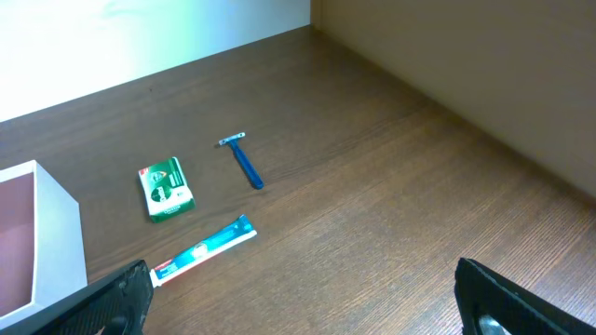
<question>If the picture stays fixed, which way must the frame move to put the green packet at (169,195) in the centre, right or left?</question>
<answer>Left</answer>
<question>Someone sharing the camera's viewpoint is told to glance toward the green packet at (169,195). With 12 o'clock straight ahead, should they glance nearer 9 o'clock or 3 o'clock?</question>
<answer>9 o'clock</answer>
<question>I want to add a text label beside the blue razor at (230,140) on its side facing the gripper. Should it go to the right or left of the blue razor at (230,140)?</question>
<answer>Right</answer>
